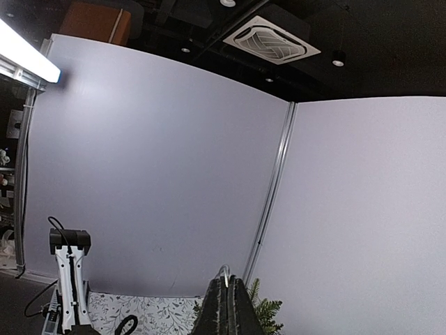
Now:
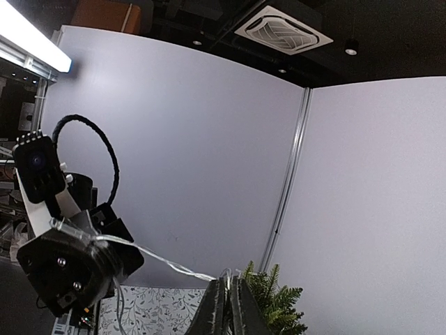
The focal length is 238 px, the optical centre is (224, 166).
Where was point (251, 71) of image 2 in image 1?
[237, 85]
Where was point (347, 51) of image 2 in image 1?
[334, 62]
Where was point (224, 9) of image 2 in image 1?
[214, 17]
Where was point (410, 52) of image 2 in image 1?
[397, 64]
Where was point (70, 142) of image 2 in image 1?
[60, 150]
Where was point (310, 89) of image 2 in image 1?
[295, 103]
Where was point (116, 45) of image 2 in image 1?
[105, 56]
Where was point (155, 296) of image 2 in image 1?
[140, 305]
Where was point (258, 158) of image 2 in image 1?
[242, 170]
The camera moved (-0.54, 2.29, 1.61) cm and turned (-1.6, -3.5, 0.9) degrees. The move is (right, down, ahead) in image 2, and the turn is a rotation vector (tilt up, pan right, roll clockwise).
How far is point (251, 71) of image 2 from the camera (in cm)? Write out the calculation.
In image 1: (237, 85)
Lens distortion: too large to triangulate
Depth ≈ 89.3 cm
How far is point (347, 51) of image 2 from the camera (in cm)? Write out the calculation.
In image 1: (334, 62)
Lens distortion: too large to triangulate
Depth ≈ 230.7 cm
